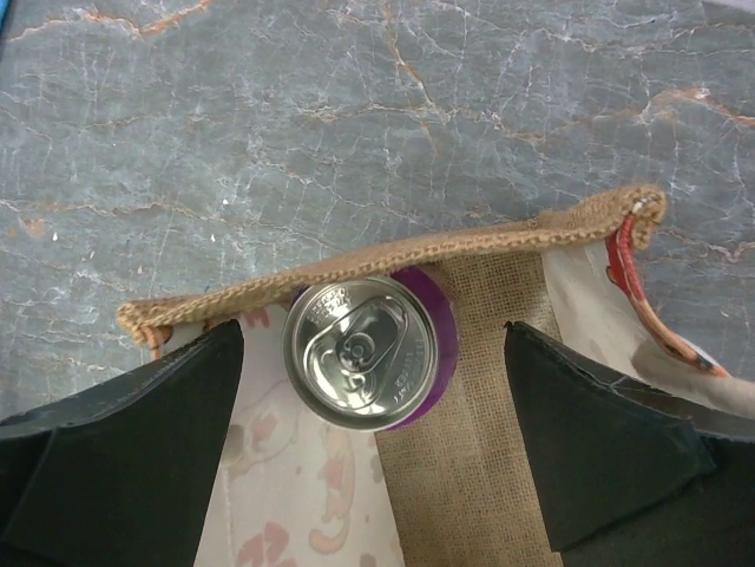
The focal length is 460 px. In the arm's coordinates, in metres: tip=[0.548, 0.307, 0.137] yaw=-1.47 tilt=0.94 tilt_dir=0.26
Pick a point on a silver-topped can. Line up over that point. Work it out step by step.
Silver-topped can: pixel (371, 343)
Spot straight below the gripper: (372, 336)
Offset right in the picture ≈ -0.001 m
Offset up in the picture ≈ -0.002 m
Picture right, in the arm's axes = (cos(yaw), sin(yaw)) = (cos(-1.47), sin(-1.47)) = (0.101, -0.995)
Picture up, in the arm's axes = (-sin(yaw), cos(yaw)) = (0.995, 0.101)
Move = offset right · picture right + offset up · picture up = -0.001 · (0.101, -0.995) + (-0.002) · (0.995, 0.101) = (-0.002, 0.001) m
Target = tip + move = (0.548, 0.307) + (-0.002, 0.001) = (0.546, 0.308) m
Distance to move = √((-0.002)² + 0.001²) = 0.002 m
Lined up to begin with (within 0.02 m)? 0.002 < 0.02, so yes
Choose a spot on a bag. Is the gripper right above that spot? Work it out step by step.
Bag: pixel (557, 272)
Spot straight below the gripper: (372, 336)
Offset right in the picture ≈ 0.072 m
Offset up in the picture ≈ 0.025 m
Picture right, in the arm's axes = (cos(yaw), sin(yaw)) = (cos(-1.47), sin(-1.47)) = (0.101, -0.995)
Picture up, in the arm's axes = (-sin(yaw), cos(yaw)) = (0.995, 0.101)
Move = offset right · picture right + offset up · picture up = 0.072 · (0.101, -0.995) + 0.025 · (0.995, 0.101) = (0.032, -0.069) m
Target = tip + move = (0.548, 0.307) + (0.032, -0.069) = (0.580, 0.238) m
Distance to move = √(0.032² + (-0.069)²) = 0.076 m
Lined up (within 0.02 m)? 0.076 ≥ 0.02, so no
